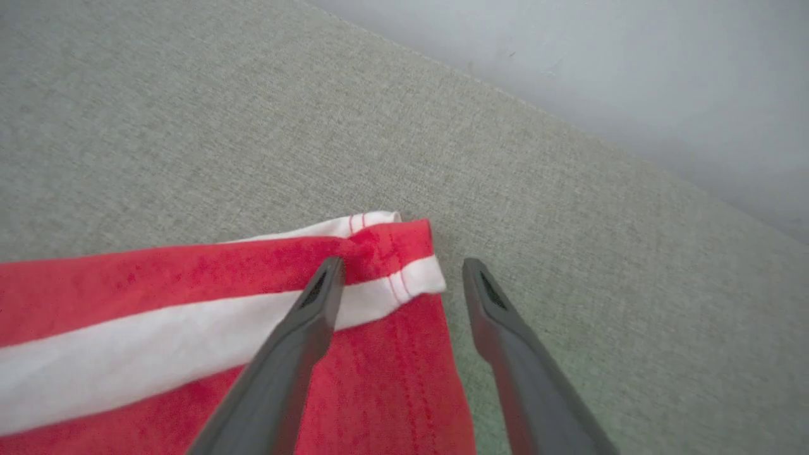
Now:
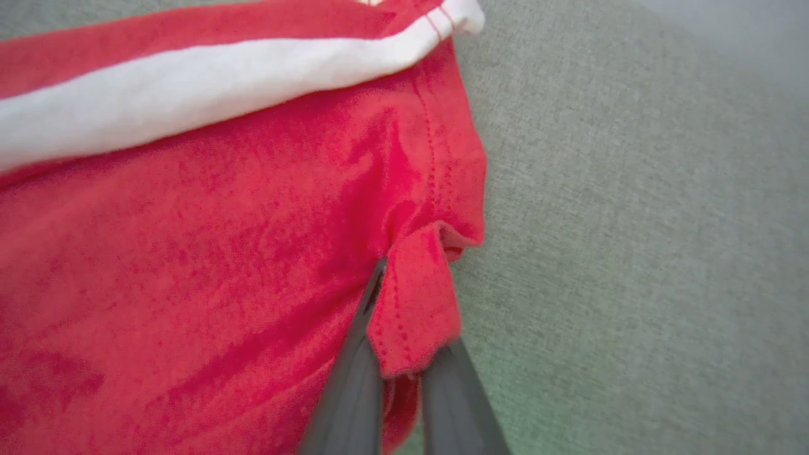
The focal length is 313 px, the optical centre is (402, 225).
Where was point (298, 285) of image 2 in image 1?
out of view
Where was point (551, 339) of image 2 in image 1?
out of view
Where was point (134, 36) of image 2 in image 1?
[87, 299]
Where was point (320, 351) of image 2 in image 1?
out of view
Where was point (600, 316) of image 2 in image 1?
out of view
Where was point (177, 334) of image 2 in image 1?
out of view
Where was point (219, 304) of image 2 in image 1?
out of view
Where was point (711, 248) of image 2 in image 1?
out of view
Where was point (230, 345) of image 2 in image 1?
out of view
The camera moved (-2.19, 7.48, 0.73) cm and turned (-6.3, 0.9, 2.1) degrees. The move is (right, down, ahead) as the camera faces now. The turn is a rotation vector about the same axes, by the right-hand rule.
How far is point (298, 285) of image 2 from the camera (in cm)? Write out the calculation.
Match in image 1: out of view, so can't triangulate
Estimated depth: about 9.1 cm
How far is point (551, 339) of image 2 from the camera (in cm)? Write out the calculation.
Match in image 1: out of view, so can't triangulate
Estimated depth: about 10.1 cm
